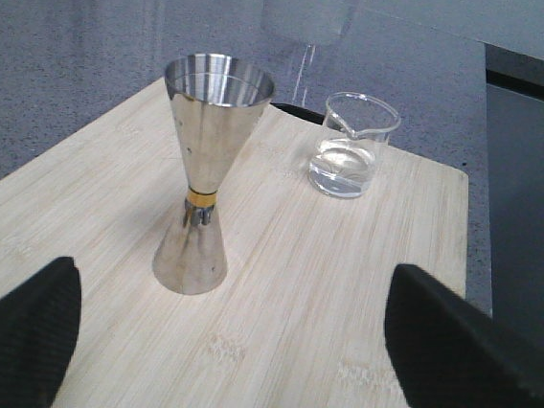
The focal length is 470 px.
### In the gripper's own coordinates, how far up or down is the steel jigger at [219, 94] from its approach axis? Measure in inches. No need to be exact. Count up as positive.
1

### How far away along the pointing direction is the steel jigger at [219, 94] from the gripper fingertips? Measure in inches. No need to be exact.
5

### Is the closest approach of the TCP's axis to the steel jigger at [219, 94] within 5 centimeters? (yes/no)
Yes

